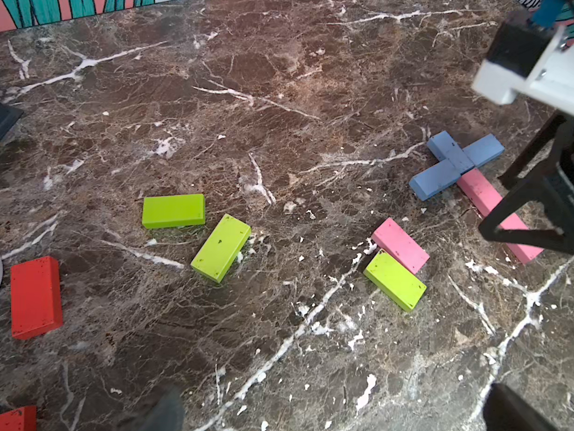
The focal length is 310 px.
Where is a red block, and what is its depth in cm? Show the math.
Location: (35, 298)
Edge pixels: (35, 259), (37, 335)
Size in the image = sqrt((37 - 35)**2 + (335 - 259)**2) = 76 px
Real size ~ 6.3 cm
Depth = focal length * real size / size in the image = 310 * 6.3 / 76 = 25.7 cm
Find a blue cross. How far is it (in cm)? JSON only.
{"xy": [457, 162], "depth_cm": 40.7}
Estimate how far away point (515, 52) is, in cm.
20.2
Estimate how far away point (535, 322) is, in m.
0.34
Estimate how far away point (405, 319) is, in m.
0.33
